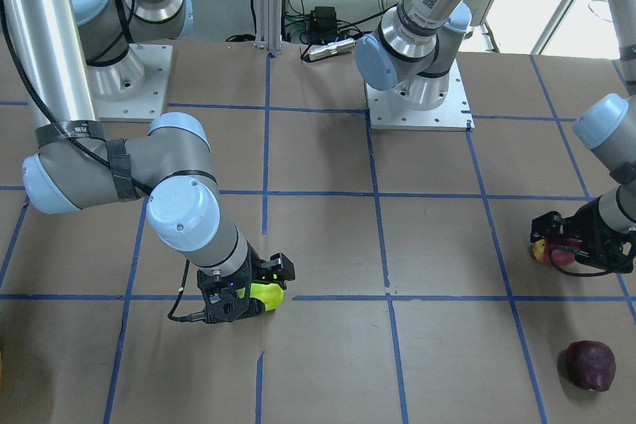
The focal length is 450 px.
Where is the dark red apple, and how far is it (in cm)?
(592, 364), 75.1 cm
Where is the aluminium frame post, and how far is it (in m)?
(267, 6), 1.088 m
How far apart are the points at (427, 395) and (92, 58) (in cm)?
95.0
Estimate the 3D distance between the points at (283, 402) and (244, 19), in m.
2.048
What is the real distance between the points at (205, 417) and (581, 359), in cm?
63.7
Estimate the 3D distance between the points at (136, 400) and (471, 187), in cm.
79.2
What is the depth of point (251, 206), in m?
0.948
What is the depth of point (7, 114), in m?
1.044
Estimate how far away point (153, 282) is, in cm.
86.3
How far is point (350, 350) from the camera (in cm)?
80.9
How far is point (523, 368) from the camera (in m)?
0.807
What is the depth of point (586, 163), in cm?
105.2
